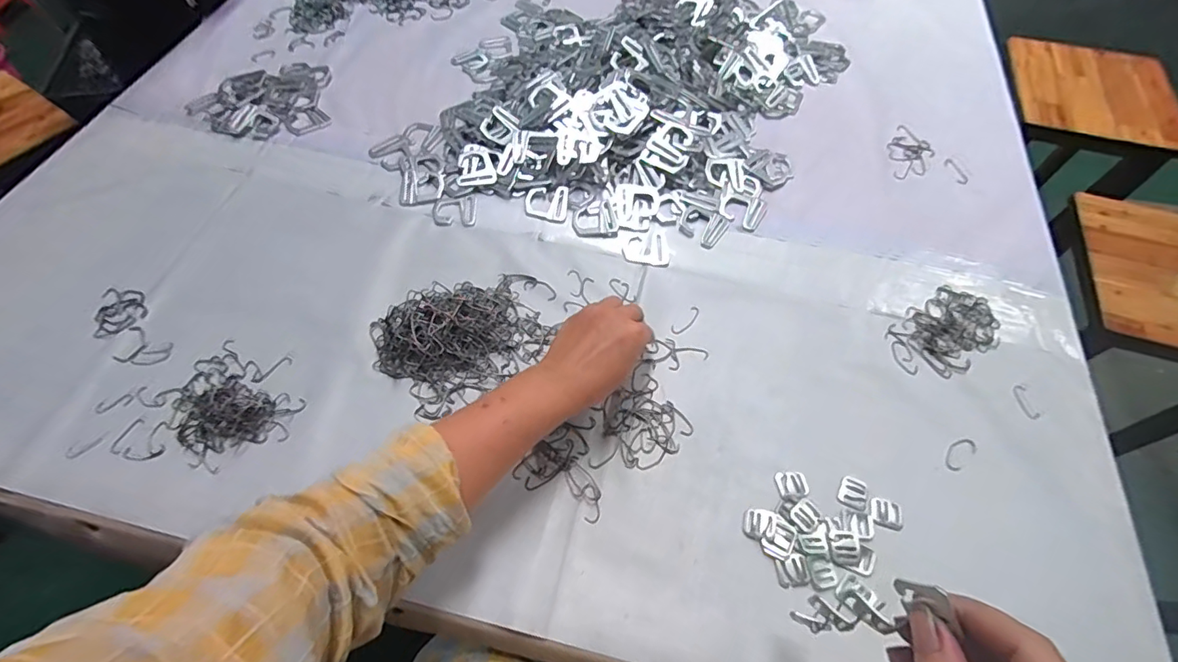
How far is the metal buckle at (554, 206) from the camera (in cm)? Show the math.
Endpoints: (524, 204), (568, 204)
Actual size ≈ 5.3 cm
Size in the image = 568 - 524 = 44 px
Focal length ≈ 510 px
Depth = focal length × actual size / size in the image = 510 × 5.3 / 44 = 61.4 cm
